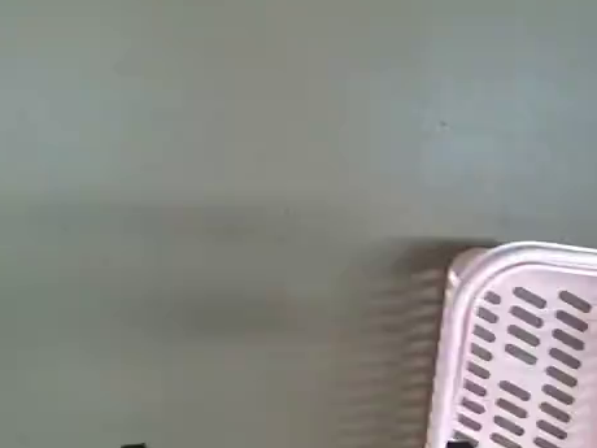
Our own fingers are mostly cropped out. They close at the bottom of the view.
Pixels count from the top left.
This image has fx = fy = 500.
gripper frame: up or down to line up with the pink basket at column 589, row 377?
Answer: down
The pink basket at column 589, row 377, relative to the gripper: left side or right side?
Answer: right
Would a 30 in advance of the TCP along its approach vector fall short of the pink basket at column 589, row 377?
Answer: no
